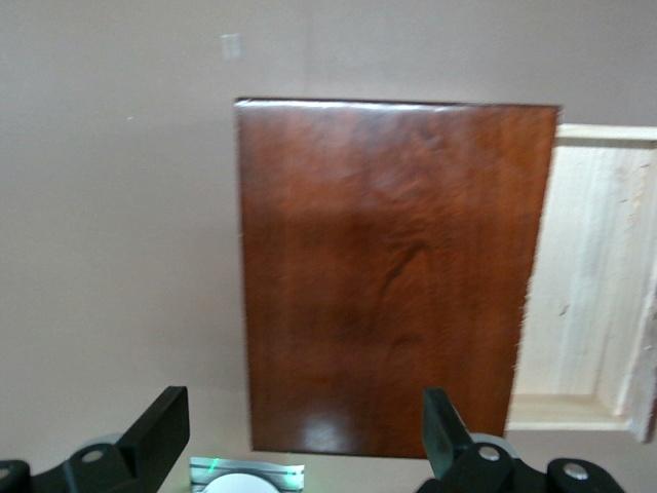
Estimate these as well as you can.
The left/right displacement of the box at pixel x=389, y=267 relative to the tool tip is 0.060 metres to the right.
Depth-wise, along the approach, the box at pixel x=389, y=267 lies in front of the fingers by 0.187 metres.
According to the wrist camera, the box at pixel x=389, y=267 sits relative to the claw's center line at 0.032 metres up.
